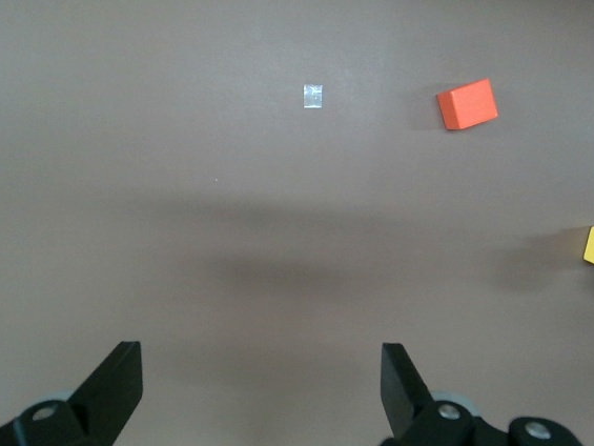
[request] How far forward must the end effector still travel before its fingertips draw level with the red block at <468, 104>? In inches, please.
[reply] Approximately 13.7 in
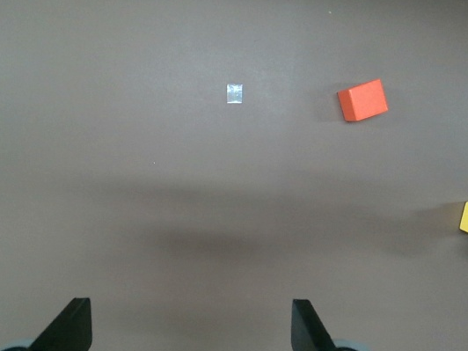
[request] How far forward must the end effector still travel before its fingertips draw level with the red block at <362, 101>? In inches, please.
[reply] Approximately 13.9 in
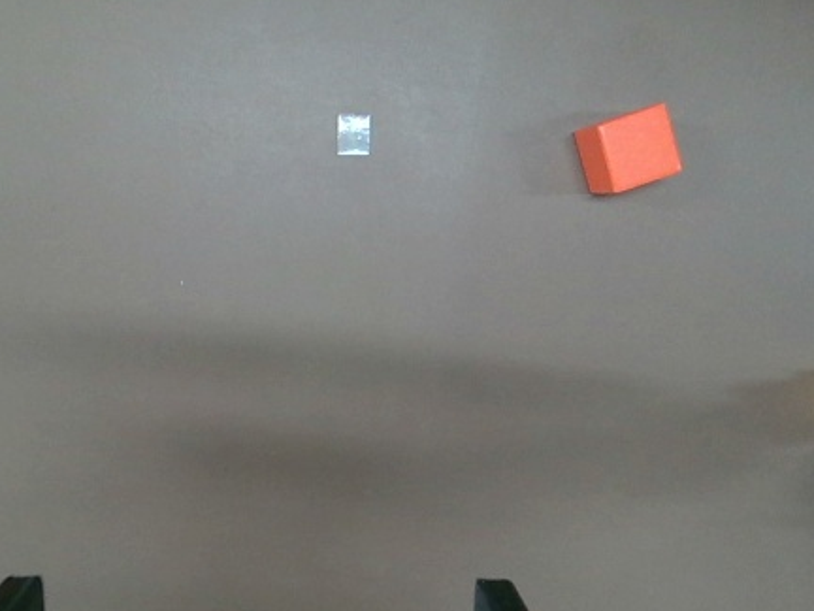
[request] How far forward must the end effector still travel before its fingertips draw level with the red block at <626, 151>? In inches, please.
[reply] Approximately 14.0 in
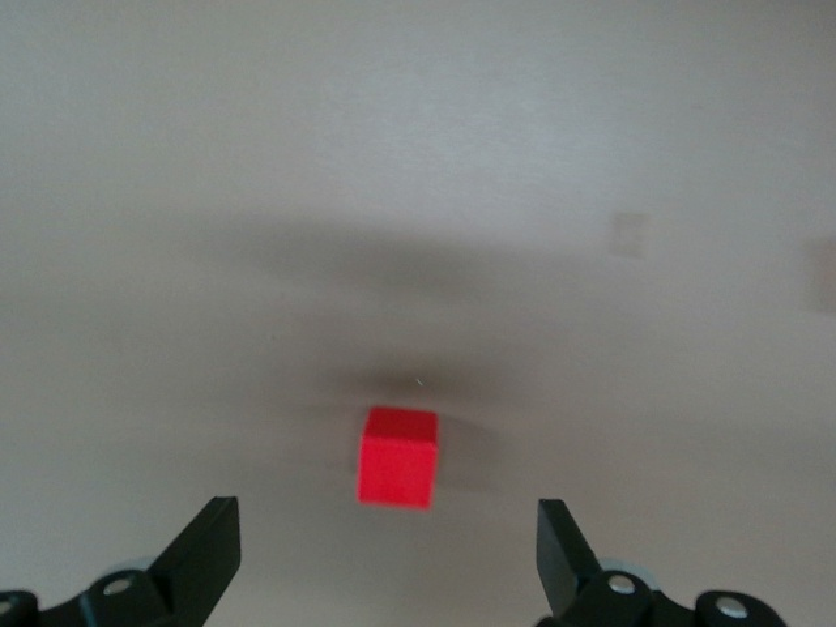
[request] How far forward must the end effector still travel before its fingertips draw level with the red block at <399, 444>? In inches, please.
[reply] Approximately 6.2 in
